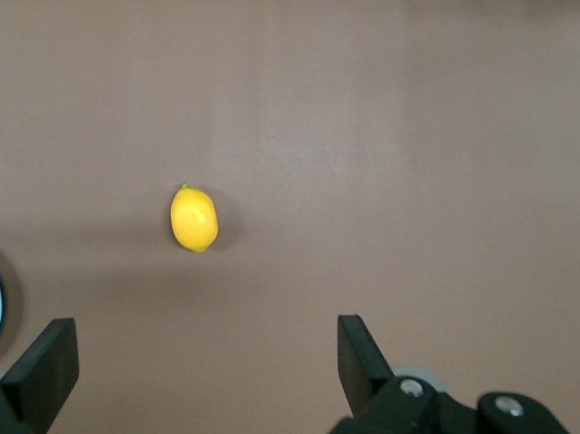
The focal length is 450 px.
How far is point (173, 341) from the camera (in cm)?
61.5
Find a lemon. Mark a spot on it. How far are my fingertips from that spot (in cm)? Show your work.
Where the fingertips would meet: pixel (208, 322), depth ~ 16.4 cm
Lemon: pixel (195, 228), depth ~ 57.0 cm
Ahead = object depth - fingertip depth = 57.0 - 16.4 = 40.6 cm
Right of the fingertips ~ -4.4 cm
Down from the fingertips ~ 2.7 cm
Total distance = sqrt(ahead**2 + right**2 + down**2) = sqrt(40.6**2 + (-4.4)**2 + 2.7**2) = 40.9 cm
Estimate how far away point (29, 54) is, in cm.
63.7
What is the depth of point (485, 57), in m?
0.642
